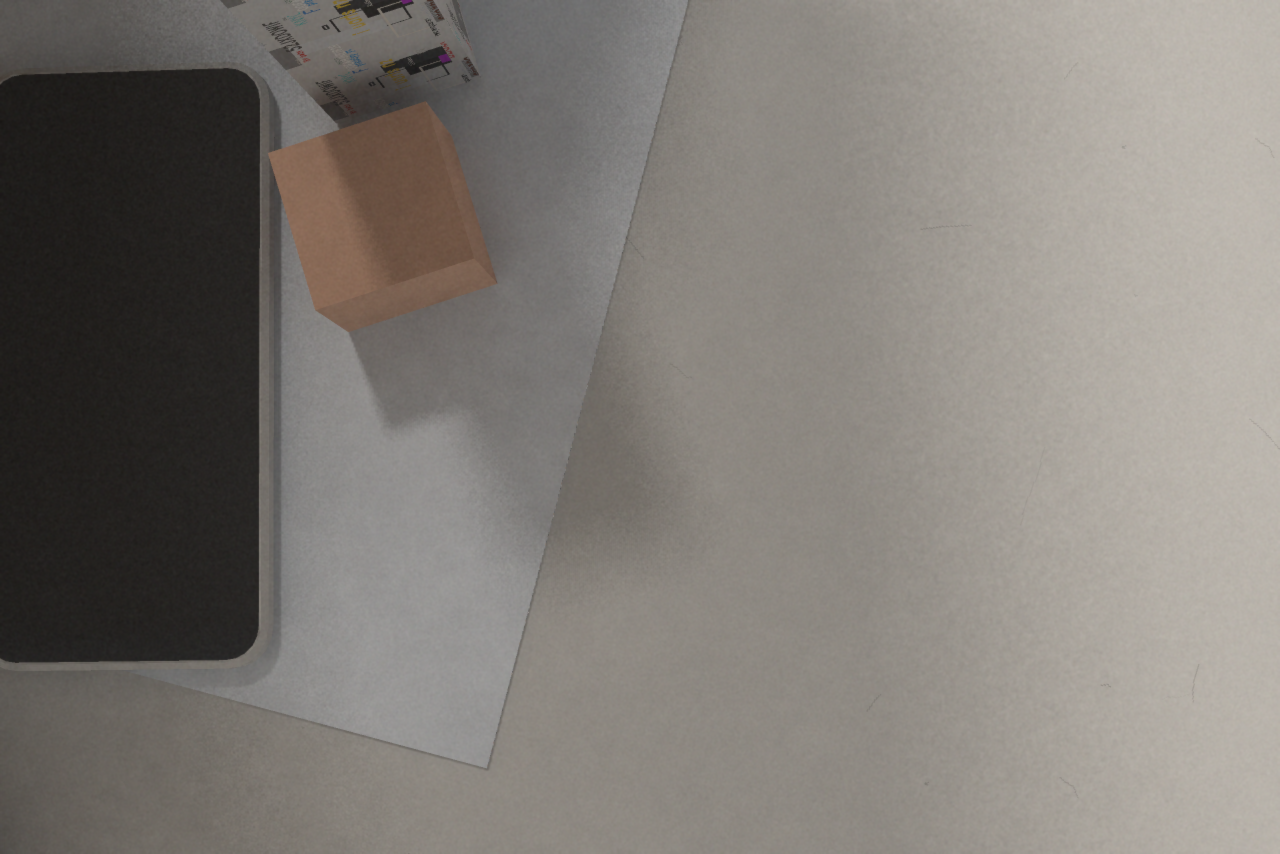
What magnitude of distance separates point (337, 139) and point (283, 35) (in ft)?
0.15

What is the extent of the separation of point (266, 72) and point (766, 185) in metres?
0.13

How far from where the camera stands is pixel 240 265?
1.953 ft

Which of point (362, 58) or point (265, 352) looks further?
point (265, 352)

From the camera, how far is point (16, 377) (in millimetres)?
597

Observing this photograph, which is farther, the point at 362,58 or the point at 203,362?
the point at 203,362

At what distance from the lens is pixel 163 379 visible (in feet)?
1.95

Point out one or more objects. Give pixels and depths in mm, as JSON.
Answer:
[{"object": "block", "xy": [382, 218], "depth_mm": 563}]

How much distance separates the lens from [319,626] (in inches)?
23.38

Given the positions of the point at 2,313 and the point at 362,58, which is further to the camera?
the point at 2,313

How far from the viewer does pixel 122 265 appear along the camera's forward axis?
598mm

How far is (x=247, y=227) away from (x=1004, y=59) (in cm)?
18.7

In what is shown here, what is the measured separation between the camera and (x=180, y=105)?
0.60 metres

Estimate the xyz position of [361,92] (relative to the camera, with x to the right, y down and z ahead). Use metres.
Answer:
(-0.066, -0.079, 0.584)

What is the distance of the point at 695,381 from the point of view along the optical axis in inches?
23.35

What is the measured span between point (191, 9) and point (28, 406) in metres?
0.11

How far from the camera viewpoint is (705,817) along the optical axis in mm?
583

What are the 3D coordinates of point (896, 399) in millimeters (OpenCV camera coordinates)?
(61, -7, 589)
